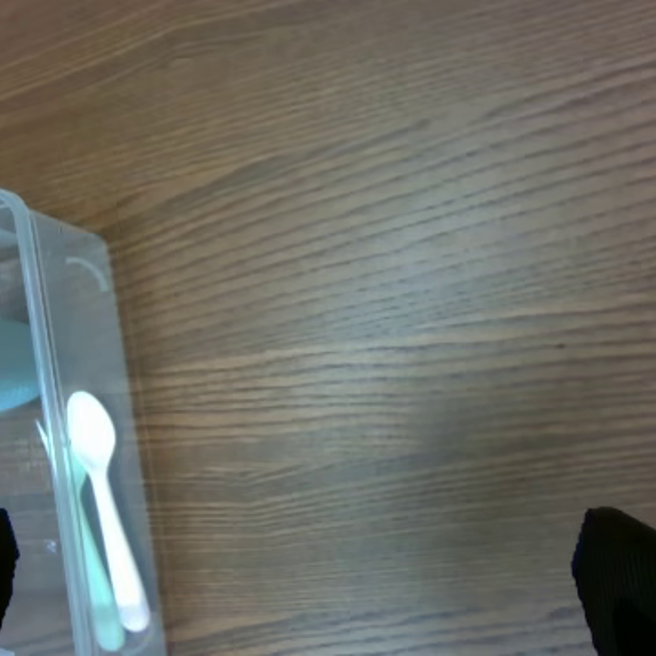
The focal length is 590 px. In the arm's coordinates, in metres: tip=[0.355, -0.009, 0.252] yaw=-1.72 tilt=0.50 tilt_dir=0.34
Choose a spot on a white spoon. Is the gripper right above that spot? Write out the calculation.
White spoon: pixel (92, 425)
Going straight down, the gripper lands at: (401, 391)
Gap right in the image ≈ -0.206 m
Gap up in the image ≈ -0.029 m
Image right, in the arm's axes = (cos(yaw), sin(yaw)) = (cos(-1.72), sin(-1.72)) = (-0.149, -0.989)
Image up, in the arm's axes = (-sin(yaw), cos(yaw)) = (0.989, -0.149)
Move = gap right * image right + gap up * image up = -0.206 * (-0.149, -0.989) + (-0.029) * (0.989, -0.149) = (0.002, 0.208) m
Goal = tip + move = (0.355, -0.009) + (0.002, 0.208) = (0.357, 0.199) m
Distance to move = sqrt(0.002^2 + 0.208^2) = 0.208 m
Lined up (within 0.02 m)? 0.208 >= 0.02, so no
